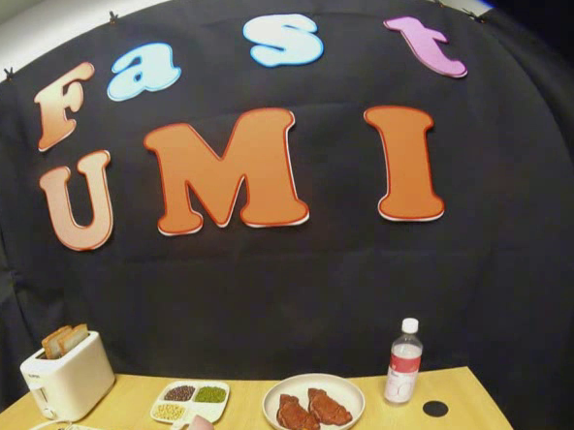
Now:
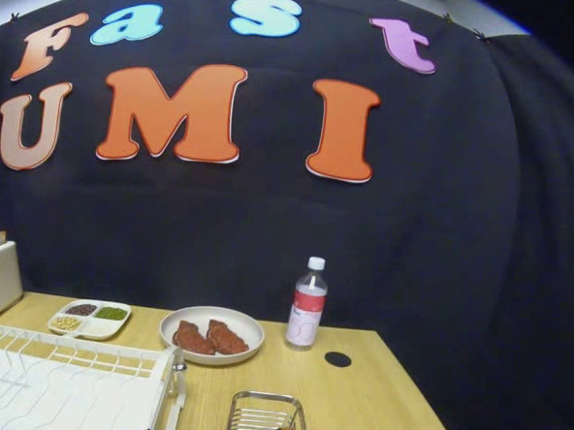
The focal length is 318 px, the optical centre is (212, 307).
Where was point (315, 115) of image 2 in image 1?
[375, 152]
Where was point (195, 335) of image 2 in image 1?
[297, 409]
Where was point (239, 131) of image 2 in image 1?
[303, 185]
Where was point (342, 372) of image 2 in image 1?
[440, 421]
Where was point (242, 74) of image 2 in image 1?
[289, 117]
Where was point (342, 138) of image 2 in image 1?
[408, 173]
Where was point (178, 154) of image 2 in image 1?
[246, 221]
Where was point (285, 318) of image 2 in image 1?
[381, 376]
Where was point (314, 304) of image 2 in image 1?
[411, 365]
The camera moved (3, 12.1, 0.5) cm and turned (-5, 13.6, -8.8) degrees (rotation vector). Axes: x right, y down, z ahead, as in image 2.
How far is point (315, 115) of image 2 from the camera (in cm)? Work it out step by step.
Match in image 1: (375, 152)
Lens distortion: too large to triangulate
Depth by eye: about 54.1 cm
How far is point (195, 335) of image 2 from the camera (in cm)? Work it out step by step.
Match in image 1: (297, 409)
Lens distortion: too large to triangulate
Depth by eye: about 57.2 cm
